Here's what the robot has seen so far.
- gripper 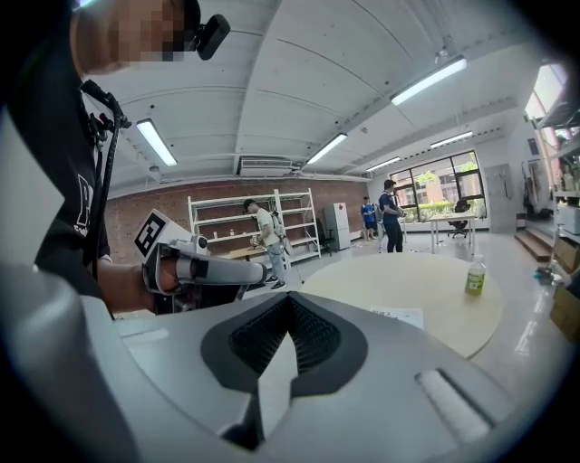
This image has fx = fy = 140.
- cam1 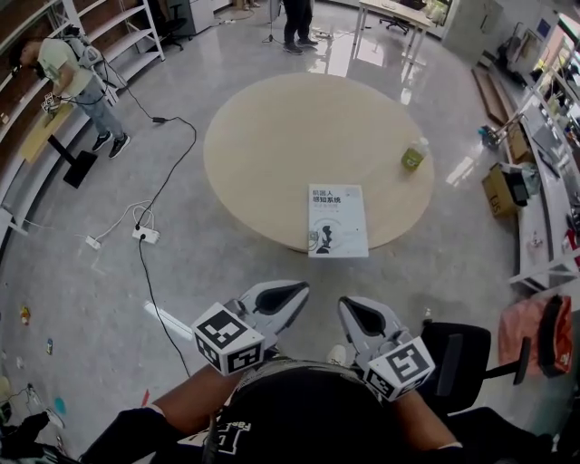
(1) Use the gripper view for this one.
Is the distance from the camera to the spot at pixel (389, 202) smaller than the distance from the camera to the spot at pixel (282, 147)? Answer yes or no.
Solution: Yes
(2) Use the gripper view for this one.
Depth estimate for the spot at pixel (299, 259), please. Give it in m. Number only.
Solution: 3.85
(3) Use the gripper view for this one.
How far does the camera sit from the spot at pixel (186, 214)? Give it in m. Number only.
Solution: 2.94
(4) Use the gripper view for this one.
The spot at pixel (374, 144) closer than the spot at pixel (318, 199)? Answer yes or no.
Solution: Yes
